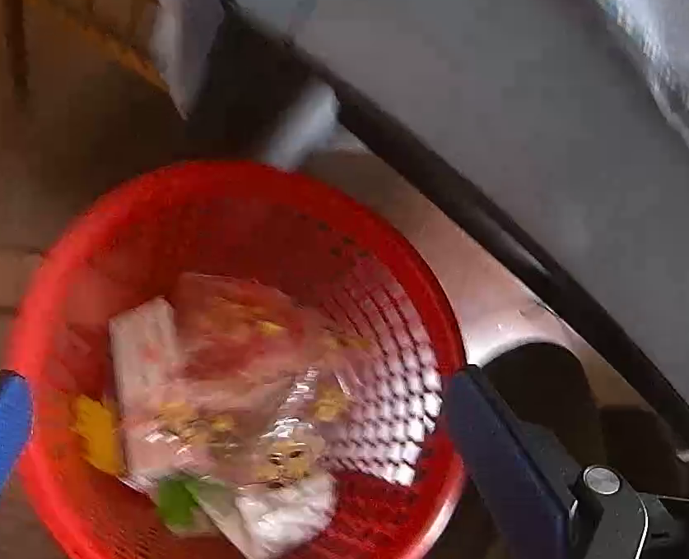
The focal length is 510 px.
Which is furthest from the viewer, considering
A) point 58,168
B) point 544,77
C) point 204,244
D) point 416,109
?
point 58,168

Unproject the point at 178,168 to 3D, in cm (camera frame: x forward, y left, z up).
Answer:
(21.7, 7.4, 5.0)

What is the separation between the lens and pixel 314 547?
0.234 meters

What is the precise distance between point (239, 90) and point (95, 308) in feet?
0.422

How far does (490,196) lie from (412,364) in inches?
4.71

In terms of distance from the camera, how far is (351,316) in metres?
0.300

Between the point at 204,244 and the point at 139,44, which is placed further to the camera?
the point at 139,44

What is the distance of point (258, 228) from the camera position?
277 millimetres

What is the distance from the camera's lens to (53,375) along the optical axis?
0.643 ft

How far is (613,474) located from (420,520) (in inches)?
6.18

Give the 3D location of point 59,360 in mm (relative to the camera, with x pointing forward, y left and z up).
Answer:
(209, 131, -41)

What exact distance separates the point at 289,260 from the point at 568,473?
0.232m

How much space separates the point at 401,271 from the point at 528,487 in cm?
19.1

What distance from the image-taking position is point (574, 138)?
0.456 ft

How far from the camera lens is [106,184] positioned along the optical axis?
76.7 centimetres

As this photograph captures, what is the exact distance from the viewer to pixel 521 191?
0.564 feet

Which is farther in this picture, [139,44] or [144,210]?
[139,44]

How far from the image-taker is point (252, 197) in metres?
0.254

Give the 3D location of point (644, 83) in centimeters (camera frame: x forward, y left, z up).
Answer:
(10.9, -8.1, 4.7)

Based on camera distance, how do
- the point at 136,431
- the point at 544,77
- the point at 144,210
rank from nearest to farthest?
the point at 544,77 → the point at 144,210 → the point at 136,431

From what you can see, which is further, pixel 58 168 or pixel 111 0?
pixel 58 168

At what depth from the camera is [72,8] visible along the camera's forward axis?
0.512 m

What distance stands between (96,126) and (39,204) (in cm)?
18.2
